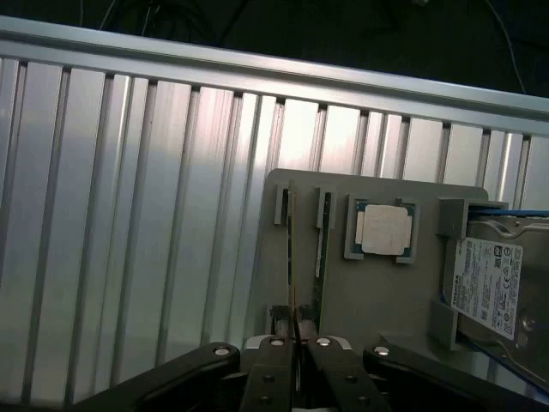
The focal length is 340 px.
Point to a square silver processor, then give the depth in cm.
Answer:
(383, 230), 29.6 cm

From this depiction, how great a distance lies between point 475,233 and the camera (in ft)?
0.868

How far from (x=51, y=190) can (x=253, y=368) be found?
0.307m

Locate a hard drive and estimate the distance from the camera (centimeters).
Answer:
(485, 287), 24.6 centimeters

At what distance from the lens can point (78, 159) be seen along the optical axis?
0.310 m

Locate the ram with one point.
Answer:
[293, 258]

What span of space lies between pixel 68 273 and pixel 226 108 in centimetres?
21.1

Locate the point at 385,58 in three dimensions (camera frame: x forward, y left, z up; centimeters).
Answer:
(113.9, -38.0, 51.4)

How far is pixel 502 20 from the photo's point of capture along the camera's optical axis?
1.187m

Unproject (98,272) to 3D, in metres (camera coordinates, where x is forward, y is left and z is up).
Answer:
(0.311, 0.162, -0.058)

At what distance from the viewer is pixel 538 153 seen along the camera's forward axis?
322 mm

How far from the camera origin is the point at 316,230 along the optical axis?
1.008 feet

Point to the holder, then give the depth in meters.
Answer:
(377, 300), 0.309 meters

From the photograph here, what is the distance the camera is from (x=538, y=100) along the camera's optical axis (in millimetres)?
321

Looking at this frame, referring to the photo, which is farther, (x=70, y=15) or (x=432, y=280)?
(x=70, y=15)

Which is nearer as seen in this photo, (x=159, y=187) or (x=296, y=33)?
(x=159, y=187)

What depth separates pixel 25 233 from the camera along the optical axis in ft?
1.014

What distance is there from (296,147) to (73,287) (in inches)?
9.61

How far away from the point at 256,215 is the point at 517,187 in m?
0.254

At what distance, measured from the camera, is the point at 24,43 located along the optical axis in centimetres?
30.9
